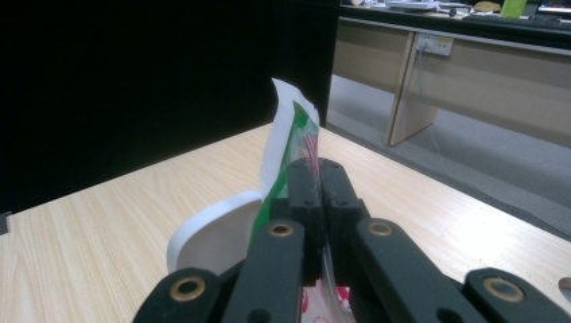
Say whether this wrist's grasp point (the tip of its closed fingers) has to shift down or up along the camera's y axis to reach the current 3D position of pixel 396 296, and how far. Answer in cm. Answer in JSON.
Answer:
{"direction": "down", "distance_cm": 1.7}

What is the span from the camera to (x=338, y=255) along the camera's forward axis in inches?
3.09

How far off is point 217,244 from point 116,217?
30.6 centimetres

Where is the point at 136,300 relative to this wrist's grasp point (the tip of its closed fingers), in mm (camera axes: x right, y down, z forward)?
(-161, 137, 186)

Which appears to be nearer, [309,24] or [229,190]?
[229,190]

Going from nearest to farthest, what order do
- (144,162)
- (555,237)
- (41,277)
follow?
(41,277)
(555,237)
(144,162)

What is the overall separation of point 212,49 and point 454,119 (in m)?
2.068

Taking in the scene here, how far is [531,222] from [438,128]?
94.5 cm

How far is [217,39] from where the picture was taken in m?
0.955

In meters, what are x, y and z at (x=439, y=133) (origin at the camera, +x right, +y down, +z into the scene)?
(1.112, -0.198, 2.095)

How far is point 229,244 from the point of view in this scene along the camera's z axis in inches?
6.60

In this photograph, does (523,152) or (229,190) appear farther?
(523,152)

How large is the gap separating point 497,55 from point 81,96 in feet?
5.314

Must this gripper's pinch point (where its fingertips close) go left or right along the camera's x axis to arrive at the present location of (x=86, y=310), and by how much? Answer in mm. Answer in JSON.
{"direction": "left", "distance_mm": 207}

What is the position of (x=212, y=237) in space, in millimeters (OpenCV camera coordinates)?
(-38, 40, 153)

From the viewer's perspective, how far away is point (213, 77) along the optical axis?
1.001m

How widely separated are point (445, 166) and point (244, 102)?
4.341 ft

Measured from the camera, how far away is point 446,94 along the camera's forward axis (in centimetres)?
155.6

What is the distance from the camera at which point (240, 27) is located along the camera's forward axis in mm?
1006

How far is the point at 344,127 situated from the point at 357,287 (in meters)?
2.230

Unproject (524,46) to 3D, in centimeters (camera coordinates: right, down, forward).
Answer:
(97.7, -46.9, 118.5)

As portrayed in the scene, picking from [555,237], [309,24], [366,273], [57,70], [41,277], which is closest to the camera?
[366,273]

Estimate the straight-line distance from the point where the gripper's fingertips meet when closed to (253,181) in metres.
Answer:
0.361

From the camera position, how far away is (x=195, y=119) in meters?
1.010

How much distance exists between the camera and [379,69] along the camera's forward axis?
176.5 cm

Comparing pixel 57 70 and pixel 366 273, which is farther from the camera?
pixel 57 70

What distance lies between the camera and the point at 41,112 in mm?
685
